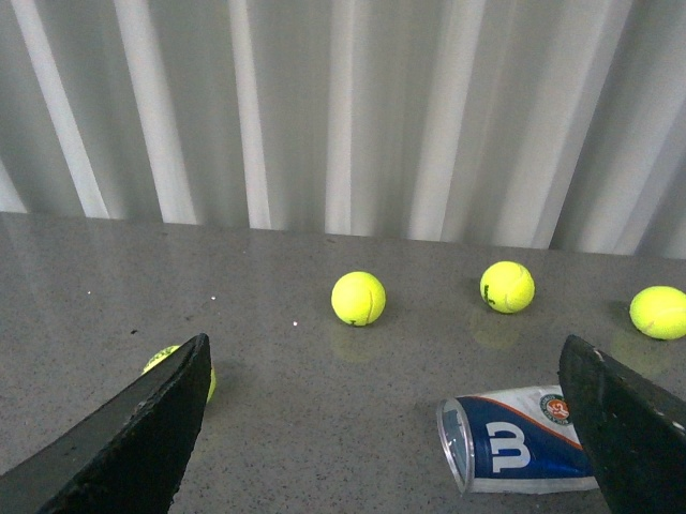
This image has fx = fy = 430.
> Would you say pixel (426, 452) or pixel (545, 315) is farther from the camera?
pixel (545, 315)
> Locate the can with one point. It may not be in the frame, in which case answer 'can't see it'.
(516, 443)
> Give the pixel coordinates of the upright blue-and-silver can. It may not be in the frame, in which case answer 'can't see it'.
can't see it
